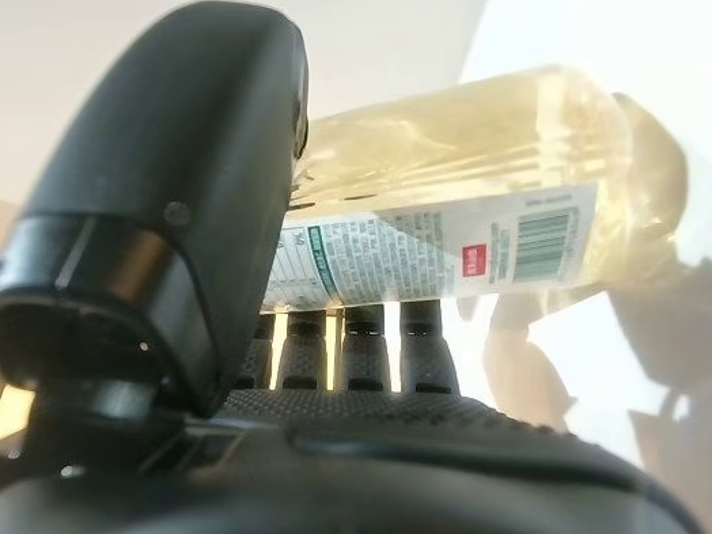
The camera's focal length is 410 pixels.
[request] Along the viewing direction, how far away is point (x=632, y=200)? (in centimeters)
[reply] 10.0 cm.
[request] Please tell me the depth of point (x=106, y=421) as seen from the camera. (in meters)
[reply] 0.049 m.
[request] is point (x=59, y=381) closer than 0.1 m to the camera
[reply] Yes.
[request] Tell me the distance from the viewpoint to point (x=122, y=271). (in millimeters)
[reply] 46 mm.
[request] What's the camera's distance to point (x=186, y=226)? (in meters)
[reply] 0.052 m.
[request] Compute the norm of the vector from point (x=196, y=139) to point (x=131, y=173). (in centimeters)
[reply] 1.0 cm.
